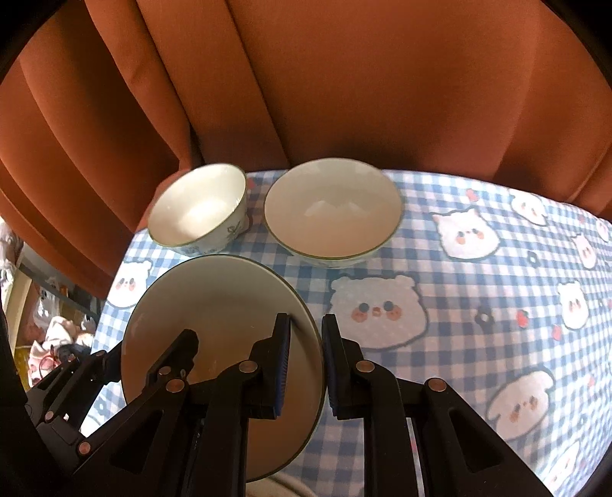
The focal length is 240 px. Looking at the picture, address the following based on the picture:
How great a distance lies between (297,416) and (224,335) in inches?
2.67

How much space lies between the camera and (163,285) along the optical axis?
124 mm

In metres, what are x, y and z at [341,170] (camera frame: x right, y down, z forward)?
(0.039, -0.097, 0.234)

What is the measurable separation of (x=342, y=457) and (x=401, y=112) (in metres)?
0.375

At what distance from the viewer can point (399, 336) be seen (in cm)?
20.3

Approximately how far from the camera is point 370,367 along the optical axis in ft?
0.240

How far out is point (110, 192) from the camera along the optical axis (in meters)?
0.304

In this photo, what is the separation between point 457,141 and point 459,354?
0.276 m

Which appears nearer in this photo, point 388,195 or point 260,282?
point 260,282

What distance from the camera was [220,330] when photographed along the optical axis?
13.4 centimetres

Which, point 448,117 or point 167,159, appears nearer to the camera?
point 448,117

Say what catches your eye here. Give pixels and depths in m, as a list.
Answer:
- deeper patterned bowl (199,210): 0.281 m
- rust-orange curtain (344,77): 0.200 m
- wide shallow bowl (332,212): 0.244 m
- blue checked tablecloth (459,313): 0.203 m

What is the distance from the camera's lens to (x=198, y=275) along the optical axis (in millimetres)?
126

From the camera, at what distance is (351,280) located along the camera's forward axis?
239mm

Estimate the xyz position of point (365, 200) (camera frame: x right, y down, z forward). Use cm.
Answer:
(6.3, -6.3, 23.0)

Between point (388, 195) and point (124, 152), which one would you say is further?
point (124, 152)

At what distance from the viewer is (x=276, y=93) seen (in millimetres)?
225

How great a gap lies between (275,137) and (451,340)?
1.053 feet
